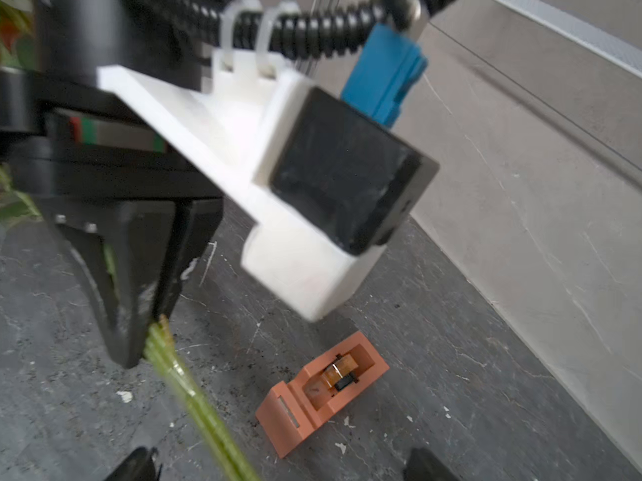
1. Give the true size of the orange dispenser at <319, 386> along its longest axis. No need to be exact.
12 centimeters
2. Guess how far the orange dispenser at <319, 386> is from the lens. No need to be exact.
29 centimeters
